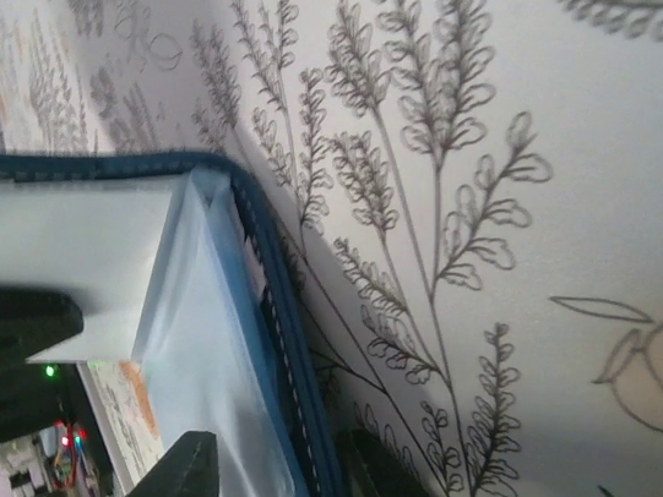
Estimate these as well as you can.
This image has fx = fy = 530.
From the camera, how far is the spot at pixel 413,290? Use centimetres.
About 8 centimetres.
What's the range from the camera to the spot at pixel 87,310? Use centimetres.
Close to 14 centimetres.
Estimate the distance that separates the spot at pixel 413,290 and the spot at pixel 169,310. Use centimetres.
About 8 centimetres, straight-line.
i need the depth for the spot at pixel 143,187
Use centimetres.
About 10 centimetres from the camera.
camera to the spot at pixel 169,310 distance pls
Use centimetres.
Estimated at 13 centimetres.
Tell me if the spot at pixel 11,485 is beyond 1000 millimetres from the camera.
yes
